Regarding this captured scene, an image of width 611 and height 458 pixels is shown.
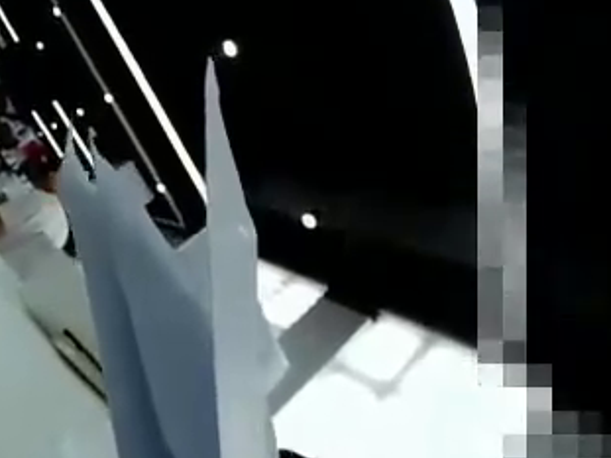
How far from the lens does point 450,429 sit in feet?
8.301

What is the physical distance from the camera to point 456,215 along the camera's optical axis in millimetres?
2754

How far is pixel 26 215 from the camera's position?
4.984 ft

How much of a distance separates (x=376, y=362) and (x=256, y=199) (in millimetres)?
2044

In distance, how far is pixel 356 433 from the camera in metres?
2.748

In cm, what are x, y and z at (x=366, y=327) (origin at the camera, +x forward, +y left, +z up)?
(363.0, -56.0, -86.1)

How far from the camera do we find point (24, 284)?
31.25 inches

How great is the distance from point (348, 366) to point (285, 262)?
5.298 feet

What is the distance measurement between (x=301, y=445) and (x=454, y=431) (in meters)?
1.142

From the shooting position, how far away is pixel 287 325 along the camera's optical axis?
3.975 metres

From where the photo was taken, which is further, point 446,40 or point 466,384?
point 466,384

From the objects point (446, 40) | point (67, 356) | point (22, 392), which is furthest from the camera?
point (446, 40)

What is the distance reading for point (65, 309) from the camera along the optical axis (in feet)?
2.472

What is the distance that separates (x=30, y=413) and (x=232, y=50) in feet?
10.623

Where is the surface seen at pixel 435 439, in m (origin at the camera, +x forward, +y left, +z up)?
(2.513, -0.954, -1.392)

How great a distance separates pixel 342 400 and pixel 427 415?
69.5cm

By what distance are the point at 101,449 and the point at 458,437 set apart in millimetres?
2658

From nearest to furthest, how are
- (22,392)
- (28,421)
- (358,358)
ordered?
(28,421) → (22,392) → (358,358)

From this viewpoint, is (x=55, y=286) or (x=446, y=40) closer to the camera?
(x=55, y=286)

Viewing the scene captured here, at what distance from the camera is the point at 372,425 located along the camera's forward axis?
276.4 centimetres

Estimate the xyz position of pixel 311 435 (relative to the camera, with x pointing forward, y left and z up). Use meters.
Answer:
(2.833, -0.083, -1.524)

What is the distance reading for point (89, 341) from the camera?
823 mm

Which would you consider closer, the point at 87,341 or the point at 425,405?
the point at 87,341
